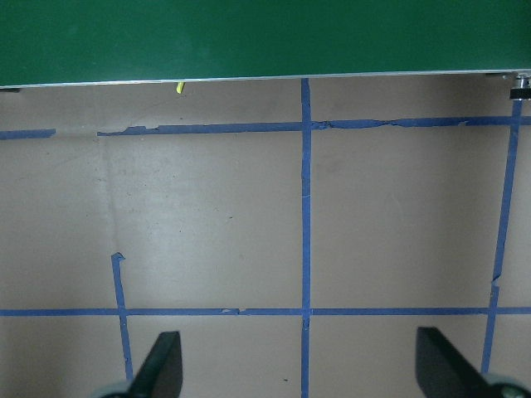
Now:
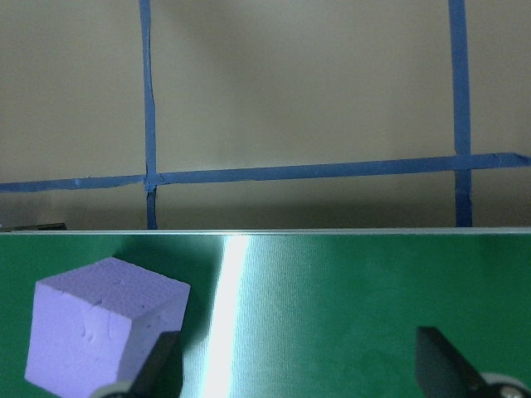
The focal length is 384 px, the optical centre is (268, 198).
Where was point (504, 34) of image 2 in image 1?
out of view
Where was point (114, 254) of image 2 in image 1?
out of view
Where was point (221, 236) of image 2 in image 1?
out of view
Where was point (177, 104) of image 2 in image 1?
out of view
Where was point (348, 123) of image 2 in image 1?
out of view
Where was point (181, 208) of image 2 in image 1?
out of view
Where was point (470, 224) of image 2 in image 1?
out of view
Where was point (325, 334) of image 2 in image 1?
out of view
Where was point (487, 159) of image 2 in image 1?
out of view
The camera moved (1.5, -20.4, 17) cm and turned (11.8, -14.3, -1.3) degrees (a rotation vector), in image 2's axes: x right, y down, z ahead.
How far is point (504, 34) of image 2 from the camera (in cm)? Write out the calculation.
Match in image 1: out of view, so can't triangulate
Depth by eye: about 25.1 cm
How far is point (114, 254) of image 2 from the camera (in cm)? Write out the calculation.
Match in image 1: out of view, so can't triangulate
Depth by eye: about 26.1 cm
